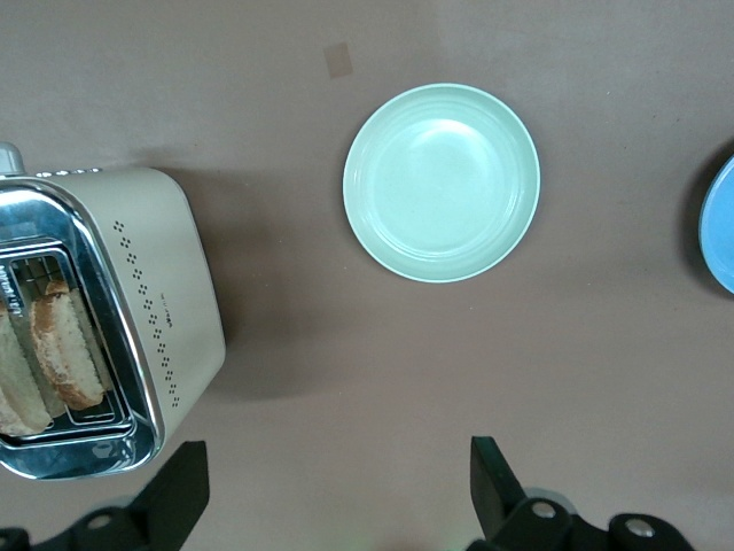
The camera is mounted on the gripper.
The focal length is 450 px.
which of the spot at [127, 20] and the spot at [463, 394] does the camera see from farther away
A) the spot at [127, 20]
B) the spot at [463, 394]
B
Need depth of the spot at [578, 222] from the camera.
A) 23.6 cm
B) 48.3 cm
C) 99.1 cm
B
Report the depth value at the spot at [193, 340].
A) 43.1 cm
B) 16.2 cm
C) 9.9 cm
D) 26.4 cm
A
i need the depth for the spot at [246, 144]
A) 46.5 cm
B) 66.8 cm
A
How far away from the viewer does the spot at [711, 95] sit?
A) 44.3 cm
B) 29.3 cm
A
